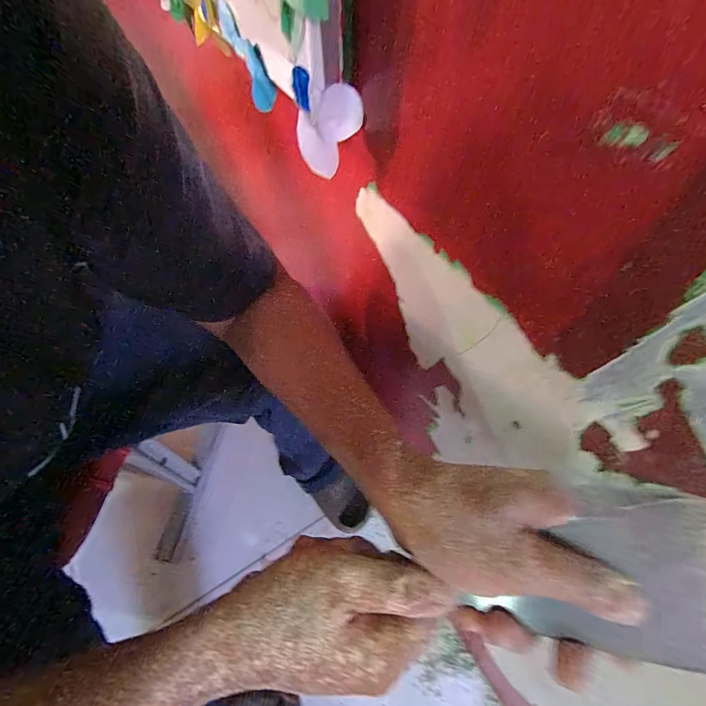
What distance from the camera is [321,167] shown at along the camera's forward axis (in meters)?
0.257

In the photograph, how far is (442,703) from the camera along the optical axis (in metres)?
0.613

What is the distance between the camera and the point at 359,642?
0.168 m

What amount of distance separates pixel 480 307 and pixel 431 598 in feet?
0.515

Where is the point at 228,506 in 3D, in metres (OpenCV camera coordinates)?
(-0.265, 0.326, 0.759)

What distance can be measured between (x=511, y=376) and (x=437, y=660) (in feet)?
2.264

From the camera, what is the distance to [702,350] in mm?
124

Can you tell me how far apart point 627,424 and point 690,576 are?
0.224 feet

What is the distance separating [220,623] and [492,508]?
0.140m

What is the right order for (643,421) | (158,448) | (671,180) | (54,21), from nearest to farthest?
(671,180) → (643,421) → (54,21) → (158,448)

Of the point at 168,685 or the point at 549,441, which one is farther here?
the point at 549,441

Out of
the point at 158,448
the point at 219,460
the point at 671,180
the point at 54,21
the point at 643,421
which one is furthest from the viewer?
the point at 219,460

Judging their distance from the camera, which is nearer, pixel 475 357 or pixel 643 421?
pixel 643 421

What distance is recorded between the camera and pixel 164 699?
0.159 meters

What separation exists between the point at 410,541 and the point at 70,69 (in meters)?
0.312

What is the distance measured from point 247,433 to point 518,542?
0.712m

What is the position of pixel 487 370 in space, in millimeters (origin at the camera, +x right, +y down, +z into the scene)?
(89, 12, 237)

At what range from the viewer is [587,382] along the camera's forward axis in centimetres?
17.2

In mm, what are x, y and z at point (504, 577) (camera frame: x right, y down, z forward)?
(65, 96, 153)

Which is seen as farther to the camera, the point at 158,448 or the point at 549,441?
the point at 158,448

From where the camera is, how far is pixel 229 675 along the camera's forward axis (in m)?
0.163

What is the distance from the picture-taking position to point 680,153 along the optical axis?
106mm

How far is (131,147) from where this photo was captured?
0.767 feet
